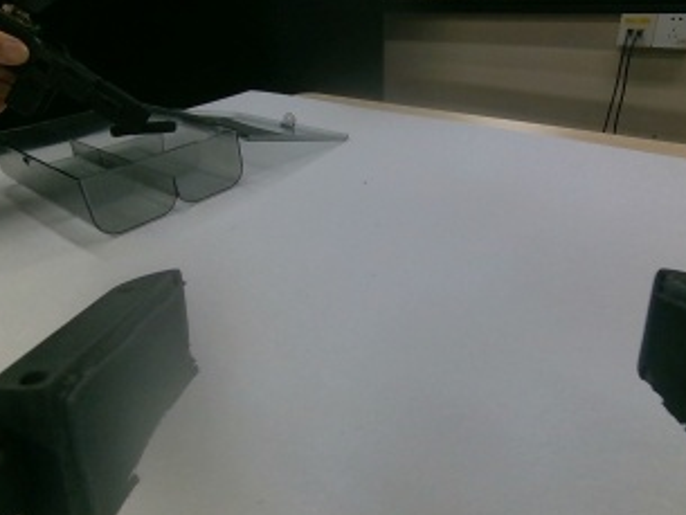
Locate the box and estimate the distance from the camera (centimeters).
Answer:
[118, 194], 32.4 centimeters

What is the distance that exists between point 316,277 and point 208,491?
12.8cm

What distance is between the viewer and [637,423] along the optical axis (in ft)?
0.545

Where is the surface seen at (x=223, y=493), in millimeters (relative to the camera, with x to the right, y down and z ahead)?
(-38, 77, 160)

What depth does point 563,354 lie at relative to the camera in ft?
0.654

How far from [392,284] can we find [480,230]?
0.255 feet

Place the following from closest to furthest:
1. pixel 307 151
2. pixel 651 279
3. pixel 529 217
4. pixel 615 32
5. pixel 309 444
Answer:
pixel 309 444
pixel 651 279
pixel 529 217
pixel 307 151
pixel 615 32

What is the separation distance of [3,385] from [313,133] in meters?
0.456

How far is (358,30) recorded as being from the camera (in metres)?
1.184

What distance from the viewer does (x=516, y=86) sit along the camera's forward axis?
1.486m

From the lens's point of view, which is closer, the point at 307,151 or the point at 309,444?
the point at 309,444

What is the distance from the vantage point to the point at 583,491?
0.483 feet

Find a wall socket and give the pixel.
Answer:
(655, 28)

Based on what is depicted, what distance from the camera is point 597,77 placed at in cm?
132.4

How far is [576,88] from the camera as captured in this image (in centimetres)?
137.1

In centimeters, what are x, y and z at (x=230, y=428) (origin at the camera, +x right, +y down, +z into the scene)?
(-4.1, 6.3, 18.3)

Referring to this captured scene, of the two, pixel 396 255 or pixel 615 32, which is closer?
pixel 396 255

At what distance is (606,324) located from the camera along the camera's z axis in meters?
0.212

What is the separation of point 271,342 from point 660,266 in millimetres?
203
